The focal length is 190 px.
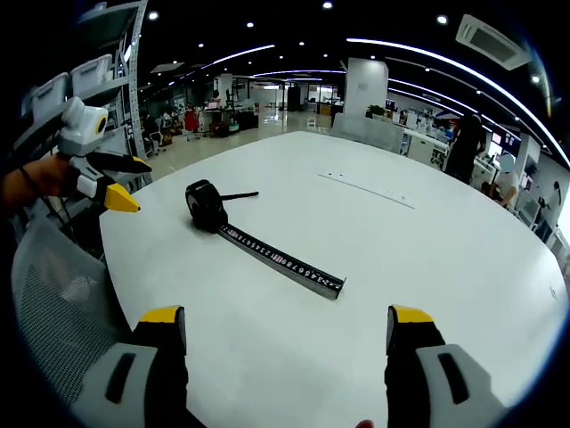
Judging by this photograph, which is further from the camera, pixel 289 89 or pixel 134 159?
pixel 289 89

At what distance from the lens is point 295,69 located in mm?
4642

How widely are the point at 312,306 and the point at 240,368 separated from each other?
0.12m

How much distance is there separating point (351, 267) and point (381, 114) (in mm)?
3866

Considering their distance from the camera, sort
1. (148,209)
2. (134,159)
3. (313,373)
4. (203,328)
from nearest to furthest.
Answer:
(313,373) < (203,328) < (134,159) < (148,209)

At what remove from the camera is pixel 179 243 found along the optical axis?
0.31m

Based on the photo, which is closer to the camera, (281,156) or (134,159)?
(134,159)

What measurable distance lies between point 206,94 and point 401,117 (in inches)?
229.16

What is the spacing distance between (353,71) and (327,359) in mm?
5717

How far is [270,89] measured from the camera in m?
5.00

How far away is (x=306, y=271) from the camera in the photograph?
259mm

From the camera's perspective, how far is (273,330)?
0.646 feet

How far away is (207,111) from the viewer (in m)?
4.08

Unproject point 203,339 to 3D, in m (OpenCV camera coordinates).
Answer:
(-0.101, 0.143, 0.178)

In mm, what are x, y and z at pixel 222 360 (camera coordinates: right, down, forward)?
(-73, 157, 159)

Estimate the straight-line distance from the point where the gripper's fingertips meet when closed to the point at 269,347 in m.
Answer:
0.10

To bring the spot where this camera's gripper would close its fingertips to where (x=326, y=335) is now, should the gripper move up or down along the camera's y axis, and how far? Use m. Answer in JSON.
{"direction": "down", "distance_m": 0.075}

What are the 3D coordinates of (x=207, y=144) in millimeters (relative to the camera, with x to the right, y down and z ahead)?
(-1785, -1713, 3665)

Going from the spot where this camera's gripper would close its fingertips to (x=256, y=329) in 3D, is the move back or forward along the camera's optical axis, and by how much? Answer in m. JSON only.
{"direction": "forward", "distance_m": 0.071}

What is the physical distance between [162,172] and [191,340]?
3099mm

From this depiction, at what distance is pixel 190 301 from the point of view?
0.22 meters

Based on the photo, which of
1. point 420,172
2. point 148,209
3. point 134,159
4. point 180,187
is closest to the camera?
point 134,159

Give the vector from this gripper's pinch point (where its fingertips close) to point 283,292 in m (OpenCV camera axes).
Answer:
(-0.009, 0.035, 0.116)

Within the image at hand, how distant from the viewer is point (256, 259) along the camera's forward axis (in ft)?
0.95

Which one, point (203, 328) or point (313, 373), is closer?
point (313, 373)

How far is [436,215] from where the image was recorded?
408 millimetres

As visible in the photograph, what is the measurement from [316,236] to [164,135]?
4988 mm
